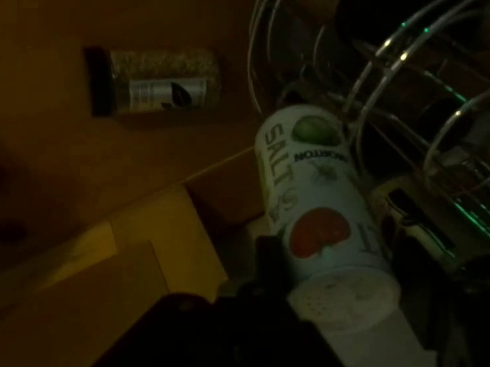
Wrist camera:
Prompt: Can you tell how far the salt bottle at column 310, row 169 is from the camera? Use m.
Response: Estimated at 0.177 m.

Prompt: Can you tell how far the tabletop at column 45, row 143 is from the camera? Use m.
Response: Estimated at 0.361 m.

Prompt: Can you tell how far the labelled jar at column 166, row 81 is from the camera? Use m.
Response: Estimated at 0.321 m.

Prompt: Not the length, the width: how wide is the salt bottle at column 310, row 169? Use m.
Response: About 0.036 m, judging by the image.

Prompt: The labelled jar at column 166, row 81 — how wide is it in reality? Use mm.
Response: About 42 mm across.

